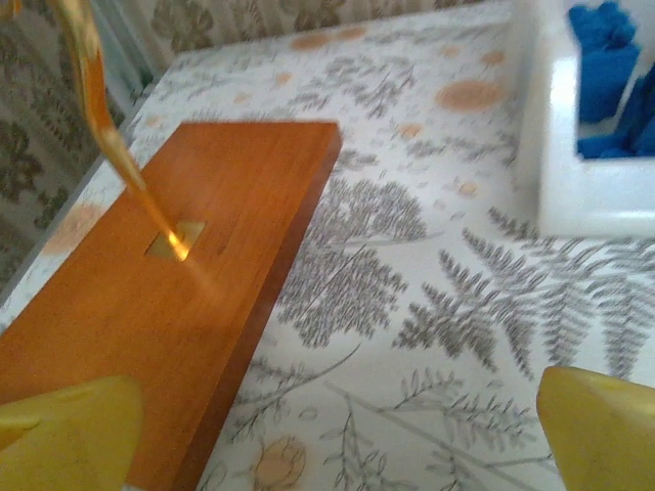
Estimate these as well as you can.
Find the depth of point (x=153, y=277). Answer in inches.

7.6 inches.

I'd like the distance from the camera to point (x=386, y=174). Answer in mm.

236 millimetres.

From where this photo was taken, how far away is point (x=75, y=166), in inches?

15.0 inches.

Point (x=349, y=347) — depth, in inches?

6.7 inches.

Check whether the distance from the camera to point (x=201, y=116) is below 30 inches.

Yes.

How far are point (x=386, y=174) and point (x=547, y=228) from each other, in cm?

10.1 centimetres.

